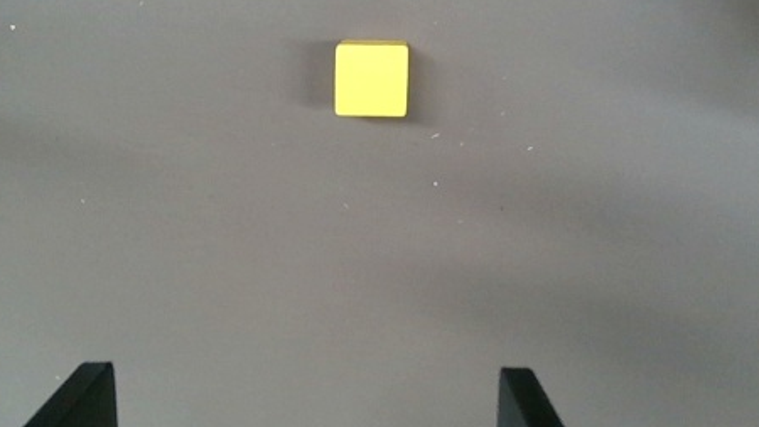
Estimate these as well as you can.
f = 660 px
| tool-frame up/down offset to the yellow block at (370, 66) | 81 mm up. |
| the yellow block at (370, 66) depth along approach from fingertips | 303 mm. |
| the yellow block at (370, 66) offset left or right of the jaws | 23 mm right. |
